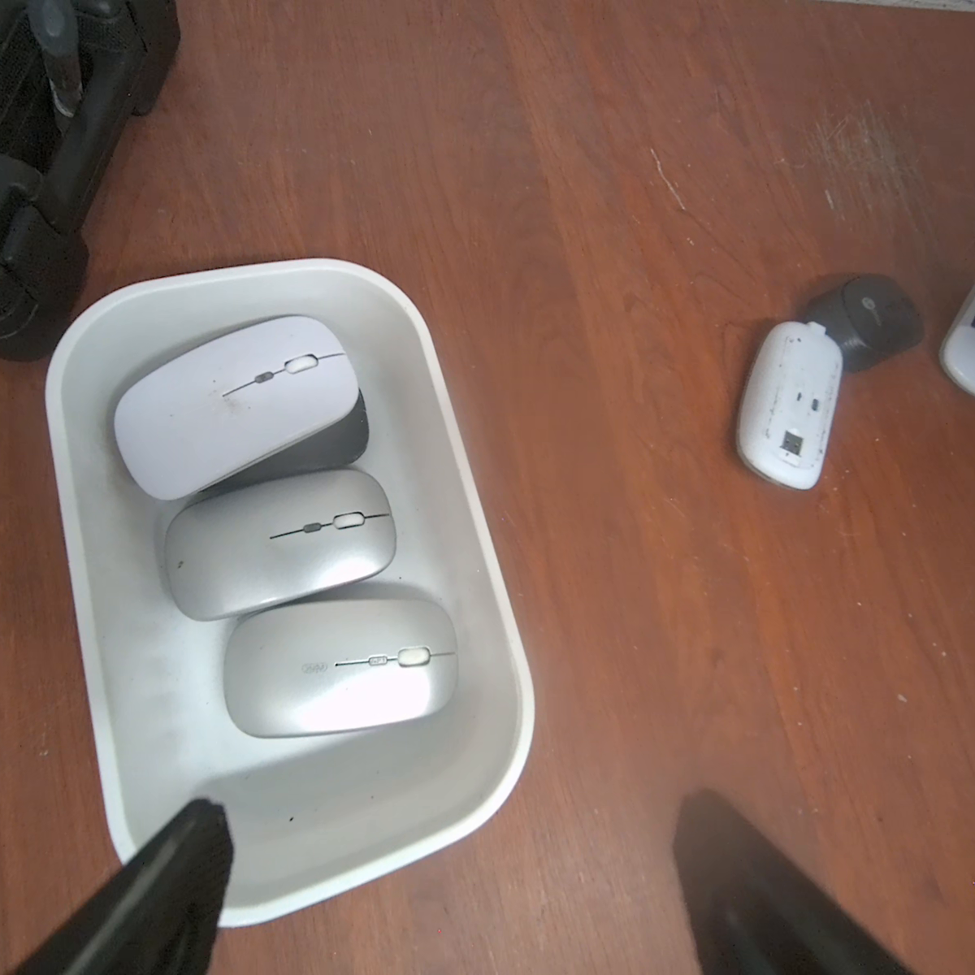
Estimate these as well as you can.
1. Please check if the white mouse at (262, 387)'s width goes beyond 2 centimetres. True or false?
true
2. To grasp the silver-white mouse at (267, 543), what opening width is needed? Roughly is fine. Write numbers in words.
six centimetres
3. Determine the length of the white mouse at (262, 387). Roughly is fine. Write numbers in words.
eleven centimetres
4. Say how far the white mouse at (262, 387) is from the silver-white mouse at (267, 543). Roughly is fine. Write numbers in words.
seven centimetres
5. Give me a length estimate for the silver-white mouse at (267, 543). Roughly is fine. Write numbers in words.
eleven centimetres
